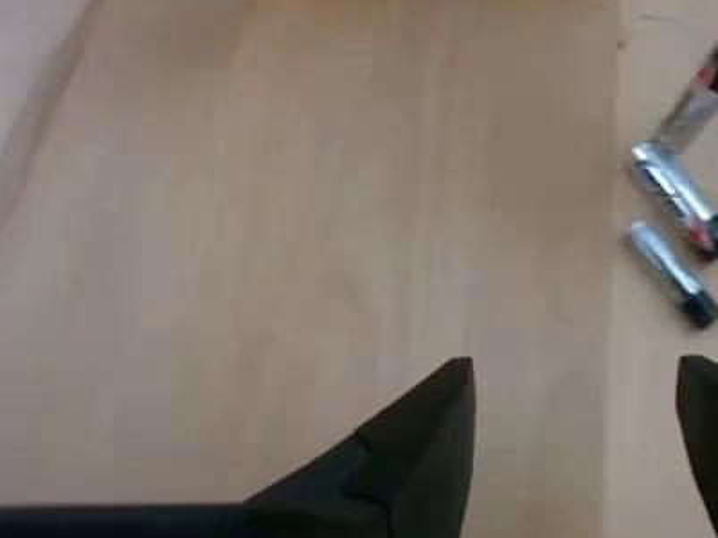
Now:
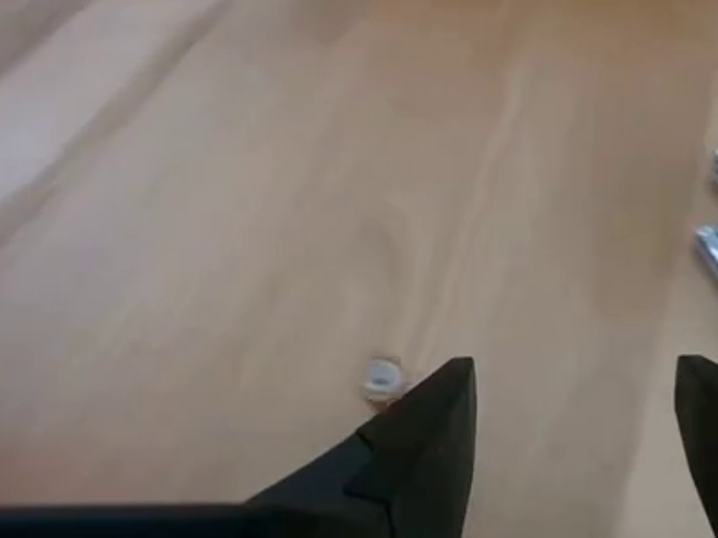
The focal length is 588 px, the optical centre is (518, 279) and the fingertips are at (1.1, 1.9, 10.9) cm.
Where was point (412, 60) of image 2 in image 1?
[318, 74]
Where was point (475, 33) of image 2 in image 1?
[373, 35]
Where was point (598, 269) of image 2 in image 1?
[545, 274]
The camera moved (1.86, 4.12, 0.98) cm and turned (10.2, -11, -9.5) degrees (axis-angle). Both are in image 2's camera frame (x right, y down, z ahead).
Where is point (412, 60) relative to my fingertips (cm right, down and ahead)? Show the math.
Match in image 1: (318, 74)
Lens distortion: small
Corrected for the turn = (318, 74) rotated by (-10.2, 11, 9.5) degrees = (468, 173)
Shift in y = 173 - 60 = 113 px
Pixels from centre = 173 - 279 = -106 px
Depth = (focal length * move down - pixels from centre * move ahead) / shift = (588 * 4.12 - (-106) * 0.98) / 113 = (2422.56 - (-103.88)) / 113 = 2526.44 / 113 = 22.4 cm
Right of the camera = (x - centre x) * depth / focal length = (412 - 518) * 22.4 / 588 = -4.0 cm
Down from the camera = (y - centre y) * depth / focal length = (60 - 279) * 22.4 / 588 = -8.3 cm
Offset = (right, down, depth) - fingertips = (-4.0, -8.3, 22.4) - (1.1, 1.9, 10.9) = (-5.1, -10.2, 11.5) cm
Between the fingers? no
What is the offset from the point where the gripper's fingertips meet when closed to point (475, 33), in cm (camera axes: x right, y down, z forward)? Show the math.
Match in image 1: (373, 35)
Lens distortion: small
Corrected for the turn = (373, 35) rotated by (-10.2, 11, 9.5) degrees = (524, 144)
Shift in y = 144 - 33 = 111 px
Pixels from centre = 144 - 279 = -135 px
Depth = (focal length * move down - pixels from centre * move ahead) / shift = (588 * 4.12 - (-135) * 0.98) / 111 = (2422.56 - (-132.3)) / 111 = 2554.86 / 111 = 23.0 cm
Right of the camera = (x - centre x) * depth / focal length = (475 - 518) * 23.0 / 588 = -1.7 cm
Down from the camera = (y - centre y) * depth / focal length = (33 - 279) * 23.0 / 588 = -9.6 cm
Offset = (right, down, depth) - fingertips = (-1.7, -9.6, 23.0) - (1.1, 1.9, 10.9) = (-2.8, -11.5, 12.1) cm
Between the fingers? no
